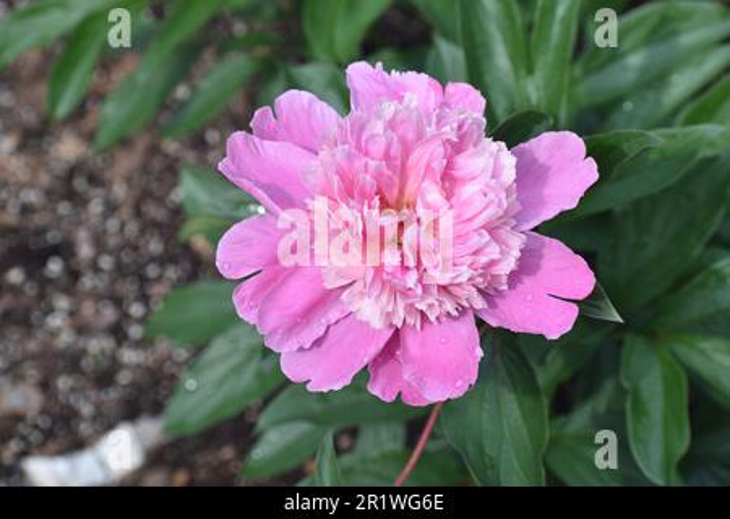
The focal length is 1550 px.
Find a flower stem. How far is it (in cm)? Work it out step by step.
Pixel: (419, 446)
Edges: (399, 485), (442, 403)
Size in the image = sqrt((442 - 399)**2 + (485 - 403)**2) = 93 px
True size ~ 3.7 cm
Distance = focal length * true size / size in the image = 1550 * 3.7 / 93 = 61.7 cm
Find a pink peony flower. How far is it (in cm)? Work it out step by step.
Pixel: (404, 179)
Edges: (232, 227), (583, 260)
Size in the image = sqrt((583 - 232)**2 + (260 - 227)**2) = 353 px
True size ~ 12.4 cm
Distance = focal length * true size / size in the image = 1550 * 12.4 / 353 = 54.4 cm
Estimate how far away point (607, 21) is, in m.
0.707
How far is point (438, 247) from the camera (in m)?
0.529
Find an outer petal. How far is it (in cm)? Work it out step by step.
Pixel: (336, 354)
Edges: (289, 377), (393, 328)
Size in the image = sqrt((393 - 289)**2 + (377 - 328)**2) = 115 px
True size ~ 4.0 cm
Distance = focal length * true size / size in the image = 1550 * 4.0 / 115 = 53.9 cm
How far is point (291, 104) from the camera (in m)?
0.557
